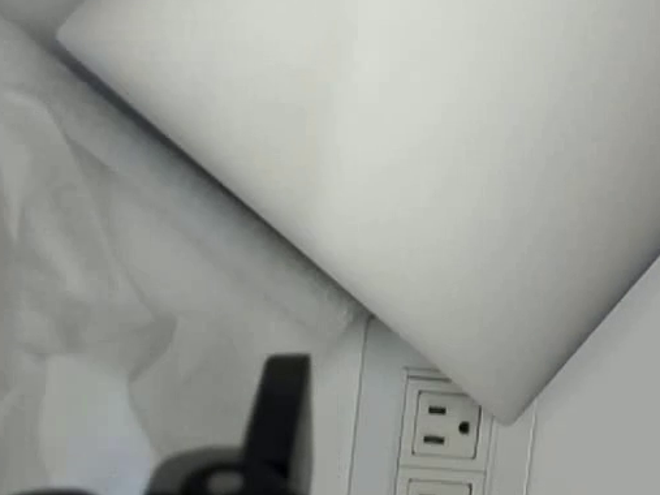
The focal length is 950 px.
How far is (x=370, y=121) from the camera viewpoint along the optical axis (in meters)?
0.35

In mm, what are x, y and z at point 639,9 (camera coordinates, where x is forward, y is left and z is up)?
(354, -116, 89)

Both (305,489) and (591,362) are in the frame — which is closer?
(305,489)

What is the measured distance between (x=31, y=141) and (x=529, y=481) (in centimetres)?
23.7

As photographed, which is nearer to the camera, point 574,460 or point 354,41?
point 354,41

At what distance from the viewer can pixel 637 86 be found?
356 millimetres

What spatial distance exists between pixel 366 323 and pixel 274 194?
2.87 inches

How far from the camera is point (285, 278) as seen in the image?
373 mm

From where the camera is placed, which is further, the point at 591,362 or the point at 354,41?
the point at 591,362

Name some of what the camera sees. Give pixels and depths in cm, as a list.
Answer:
- crumpled translucent bag (26, 241): 35.0 cm
- lid (535, 110): 35.3 cm
- power outlet strip (444, 464): 38.7 cm

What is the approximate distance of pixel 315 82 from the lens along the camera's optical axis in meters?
0.34

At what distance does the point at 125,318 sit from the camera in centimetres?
36.2

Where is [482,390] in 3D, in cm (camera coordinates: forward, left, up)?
(36.3, -5.9, -5.5)

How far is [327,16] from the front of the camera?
34.3 centimetres

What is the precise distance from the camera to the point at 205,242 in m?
0.37

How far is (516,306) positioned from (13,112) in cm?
19.7

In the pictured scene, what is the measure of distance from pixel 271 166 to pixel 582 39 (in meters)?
0.12

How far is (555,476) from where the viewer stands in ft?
1.29
